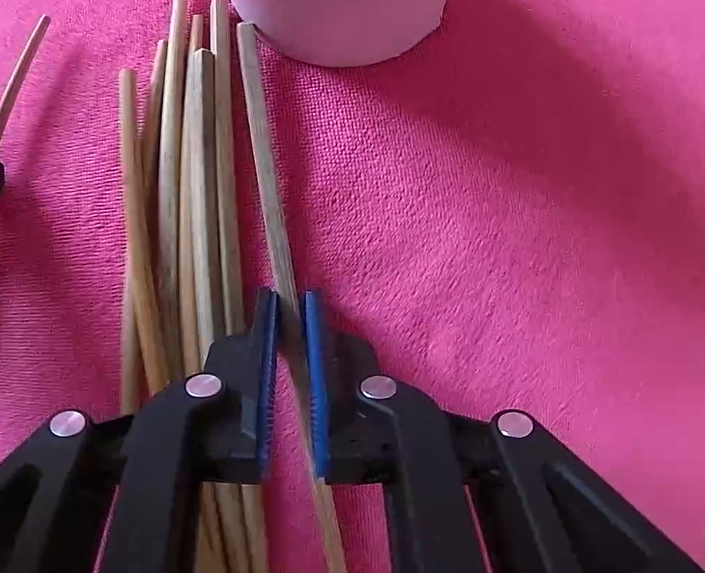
please estimate depth for the spot at (233,522)
(A) 0.181 metres (B) 0.124 metres
(B)

Is the spot at (563,258) out past 0.08 metres from the camera?
(A) No (B) Yes
(B)

At what distance from the camera does the spot at (254,33) appear?
(A) 0.086 metres (B) 0.126 metres (C) 0.058 metres
(B)

Please report the distance between the lens and the spot at (641,288).
(A) 0.145 metres (B) 0.305 metres
(A)

camera to the spot at (433,292) distance pls
(A) 0.138 metres (B) 0.384 metres (C) 0.083 metres (D) 0.230 metres
(A)

